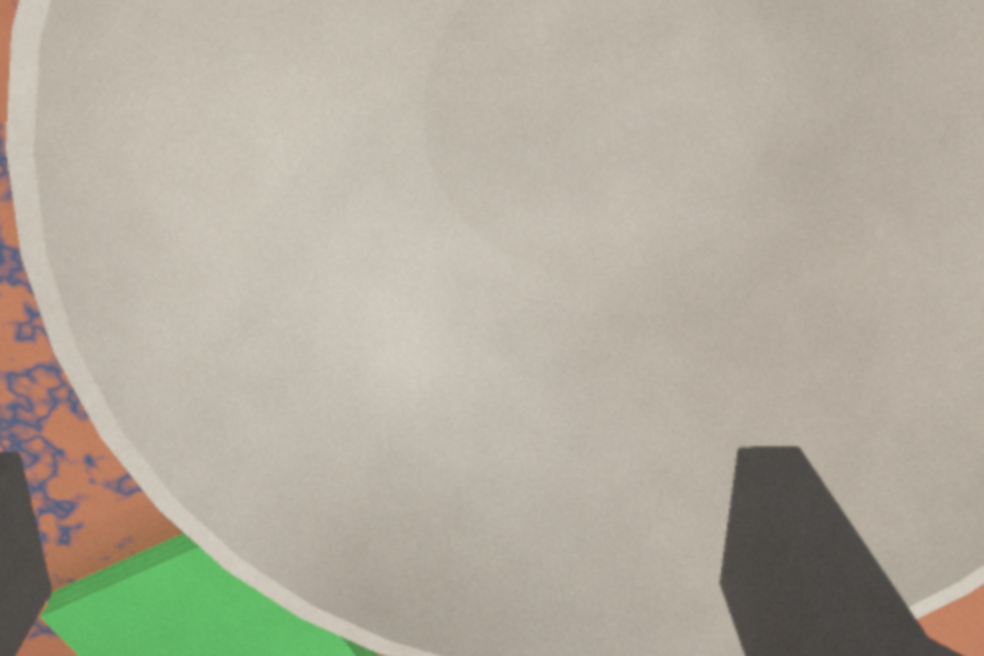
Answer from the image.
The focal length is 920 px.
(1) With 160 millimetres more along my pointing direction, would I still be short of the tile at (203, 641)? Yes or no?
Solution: no
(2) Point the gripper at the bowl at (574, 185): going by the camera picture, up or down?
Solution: I'd say up.
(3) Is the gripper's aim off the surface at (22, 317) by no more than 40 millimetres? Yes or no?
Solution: no
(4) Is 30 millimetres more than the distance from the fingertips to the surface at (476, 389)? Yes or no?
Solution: no
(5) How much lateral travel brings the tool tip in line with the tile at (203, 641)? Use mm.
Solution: It comes to 49 millimetres to the left.
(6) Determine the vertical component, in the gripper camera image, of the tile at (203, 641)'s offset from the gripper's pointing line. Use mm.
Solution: Offset is 87 millimetres down.
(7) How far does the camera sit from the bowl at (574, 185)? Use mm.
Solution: The camera is 167 millimetres from the bowl at (574, 185).
